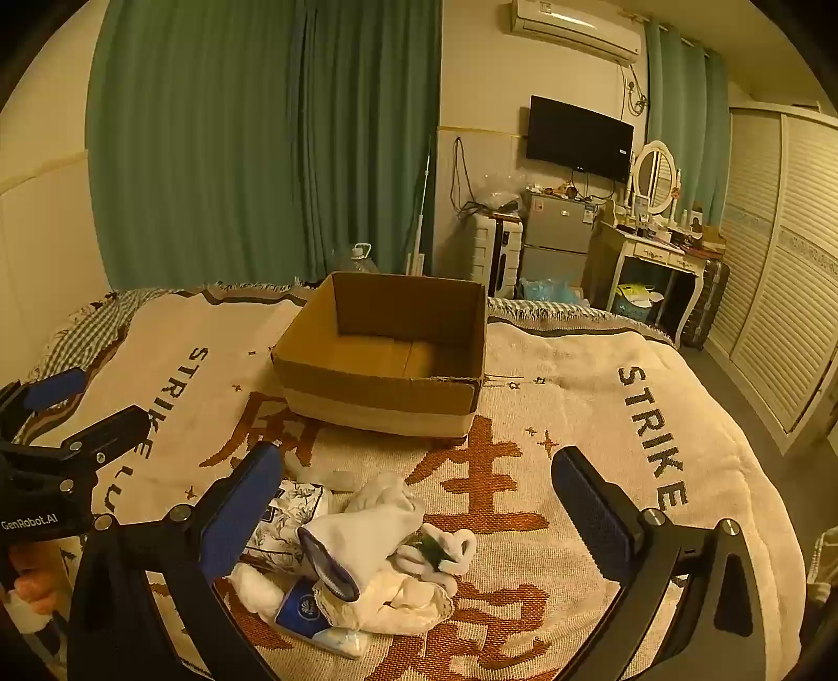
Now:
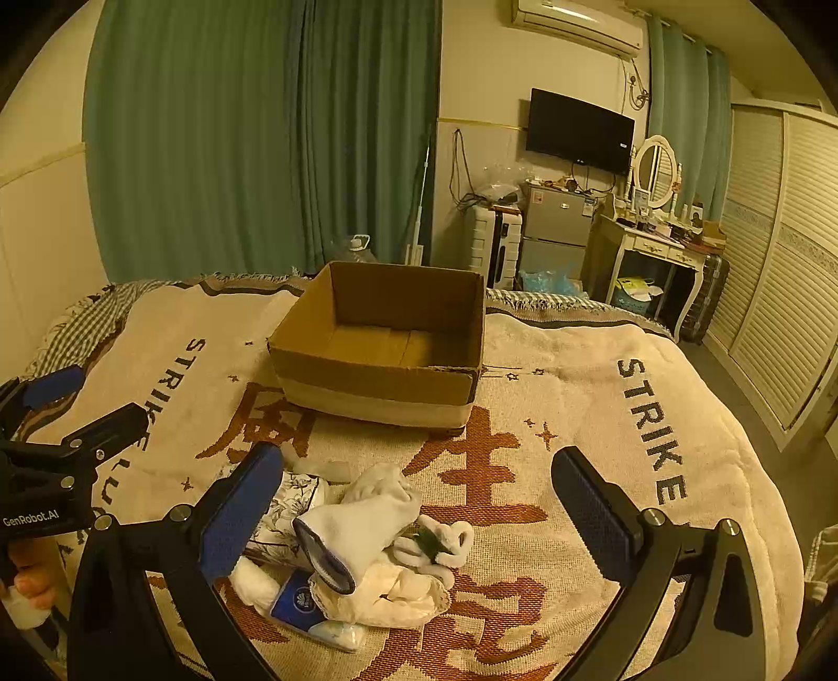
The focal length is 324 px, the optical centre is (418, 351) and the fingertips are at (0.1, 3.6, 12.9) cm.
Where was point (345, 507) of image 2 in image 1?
[349, 516]
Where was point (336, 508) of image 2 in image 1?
[341, 517]
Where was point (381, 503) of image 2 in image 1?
[385, 512]
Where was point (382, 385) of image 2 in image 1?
[385, 395]
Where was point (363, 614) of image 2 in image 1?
[367, 622]
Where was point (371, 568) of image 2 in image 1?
[375, 576]
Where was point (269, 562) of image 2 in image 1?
[273, 570]
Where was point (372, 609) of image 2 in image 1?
[376, 616]
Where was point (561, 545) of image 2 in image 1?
[562, 552]
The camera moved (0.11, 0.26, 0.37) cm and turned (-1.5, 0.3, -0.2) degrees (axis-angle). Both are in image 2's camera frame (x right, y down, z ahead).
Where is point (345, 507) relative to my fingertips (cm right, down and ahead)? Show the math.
Match in image 1: (349, 516)
Lens distortion: too large to triangulate
Estimated depth ≈ 20.6 cm
Right of the camera ≈ -5.1 cm
Down from the camera ≈ 11.0 cm
Offset = (right, down, depth) - fingertips = (-5.1, 11.0, 20.6) - (0.1, 3.6, 12.9) = (-5.2, 7.4, 7.7) cm
Between the fingers? no
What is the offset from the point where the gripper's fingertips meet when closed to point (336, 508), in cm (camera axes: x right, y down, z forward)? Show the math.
Match in image 1: (341, 517)
Lens distortion: too large to triangulate
Estimated depth ≈ 20.3 cm
Right of the camera ≈ -5.7 cm
Down from the camera ≈ 11.0 cm
Offset = (right, down, depth) - fingertips = (-5.7, 11.0, 20.3) - (0.1, 3.6, 12.9) = (-5.8, 7.4, 7.4) cm
Between the fingers? no
